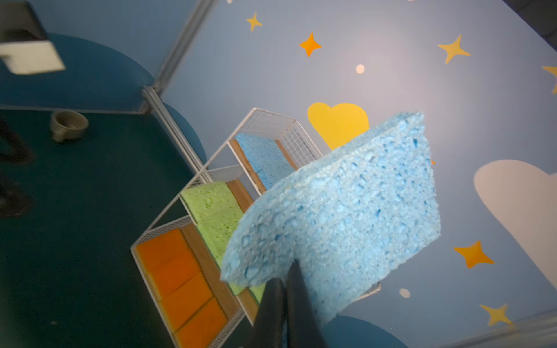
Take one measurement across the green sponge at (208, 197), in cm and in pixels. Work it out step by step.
True size ≈ 6.7 cm
Opposite edges: (204, 184), (214, 213)
Apparent size = √((214 − 204)² + (213 − 184)²) = 31 px
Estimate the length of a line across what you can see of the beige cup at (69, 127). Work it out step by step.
True size ≈ 8.0 cm
Opposite edges: (66, 110), (72, 138)
Apparent size = √((72 − 66)² + (138 − 110)²) = 29 px
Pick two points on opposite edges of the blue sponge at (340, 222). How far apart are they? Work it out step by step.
True size ≈ 10.0 cm
Opposite edges: (262, 283), (429, 154)
Apparent size = √((429 − 262)² + (283 − 154)²) = 211 px
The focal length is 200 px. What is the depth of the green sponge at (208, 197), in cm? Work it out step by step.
Distance = focal length × true size ÷ apparent size = 200 × 6.7 ÷ 31 = 43.2 cm
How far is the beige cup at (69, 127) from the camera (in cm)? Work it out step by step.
Distance = focal length × true size ÷ apparent size = 200 × 8.0 ÷ 29 = 55.2 cm
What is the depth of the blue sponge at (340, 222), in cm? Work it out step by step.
Distance = focal length × true size ÷ apparent size = 200 × 10.0 ÷ 211 = 9.5 cm
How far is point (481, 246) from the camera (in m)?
0.464
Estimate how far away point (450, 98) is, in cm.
44.6
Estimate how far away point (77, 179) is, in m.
0.507
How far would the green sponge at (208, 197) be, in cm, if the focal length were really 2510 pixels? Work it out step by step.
Distance = focal length × true size ÷ apparent size = 2510 × 6.7 ÷ 31 = 542.5 cm
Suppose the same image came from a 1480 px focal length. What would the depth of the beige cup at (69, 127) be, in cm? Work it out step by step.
Distance = focal length × true size ÷ apparent size = 1480 × 8.0 ÷ 29 = 408.3 cm
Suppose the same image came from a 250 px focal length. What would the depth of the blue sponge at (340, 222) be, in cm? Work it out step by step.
Distance = focal length × true size ÷ apparent size = 250 × 10.0 ÷ 211 = 11.8 cm
